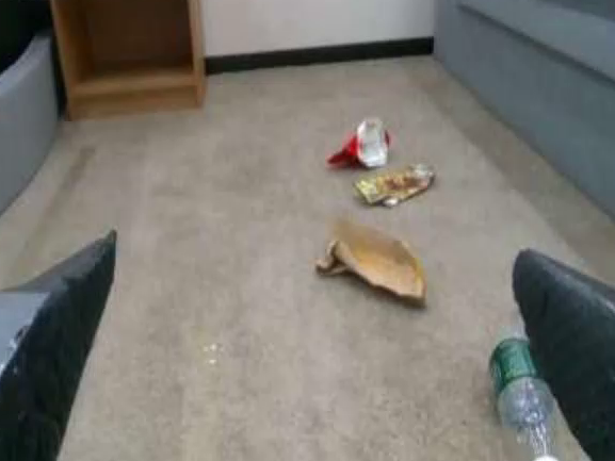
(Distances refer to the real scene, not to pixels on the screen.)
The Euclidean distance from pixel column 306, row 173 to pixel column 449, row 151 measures 349 millimeters.
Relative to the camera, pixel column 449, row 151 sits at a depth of 1270 millimeters.
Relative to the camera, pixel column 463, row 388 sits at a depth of 673 millimeters.
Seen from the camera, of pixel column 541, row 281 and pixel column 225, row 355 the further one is pixel column 225, row 355.
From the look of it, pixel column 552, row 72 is 1135 millimeters from the camera.
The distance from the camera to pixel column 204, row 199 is 1098 millimeters.
